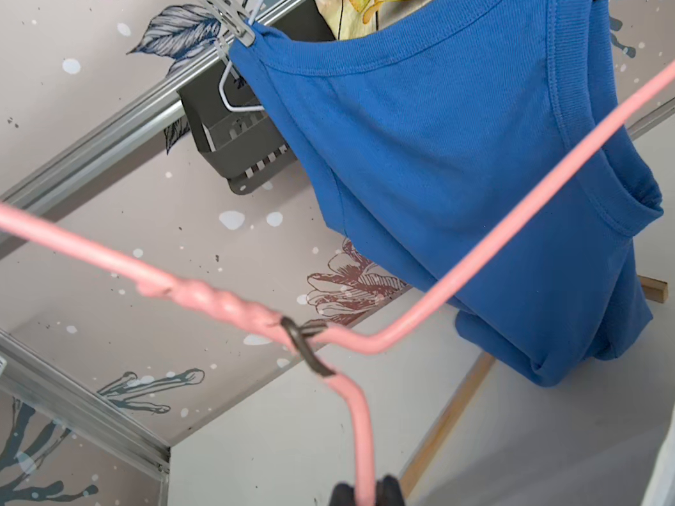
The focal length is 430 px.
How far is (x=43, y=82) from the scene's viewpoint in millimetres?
491

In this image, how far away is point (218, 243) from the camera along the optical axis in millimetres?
641

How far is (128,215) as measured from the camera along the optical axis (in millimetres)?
586

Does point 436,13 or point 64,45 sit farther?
point 64,45

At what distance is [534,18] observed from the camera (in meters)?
0.26

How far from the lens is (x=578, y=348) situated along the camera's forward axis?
0.40 metres

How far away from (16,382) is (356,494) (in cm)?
69.7

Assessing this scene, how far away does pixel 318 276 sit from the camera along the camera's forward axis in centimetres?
71.2

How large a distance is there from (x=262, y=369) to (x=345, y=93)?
0.54 meters

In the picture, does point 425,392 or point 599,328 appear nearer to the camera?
point 599,328

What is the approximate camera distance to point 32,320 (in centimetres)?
61.2

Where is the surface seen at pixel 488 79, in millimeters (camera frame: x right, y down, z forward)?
(102, -109, 286)

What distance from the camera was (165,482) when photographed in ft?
2.34

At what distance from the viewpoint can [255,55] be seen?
0.36 meters

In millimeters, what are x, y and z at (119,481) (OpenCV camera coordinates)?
(-339, 334, 685)

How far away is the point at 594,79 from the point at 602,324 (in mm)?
238

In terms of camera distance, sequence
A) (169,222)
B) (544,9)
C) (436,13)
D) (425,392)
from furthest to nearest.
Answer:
(169,222)
(425,392)
(436,13)
(544,9)

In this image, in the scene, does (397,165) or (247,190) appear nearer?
(397,165)

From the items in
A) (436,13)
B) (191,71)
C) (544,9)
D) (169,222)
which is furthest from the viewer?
(169,222)

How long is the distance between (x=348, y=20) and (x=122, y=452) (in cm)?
69.2

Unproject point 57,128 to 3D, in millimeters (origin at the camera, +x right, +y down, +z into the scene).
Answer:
(-323, -135, 514)

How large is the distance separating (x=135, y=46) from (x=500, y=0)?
1.355 ft

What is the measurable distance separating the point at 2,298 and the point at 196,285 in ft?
2.16
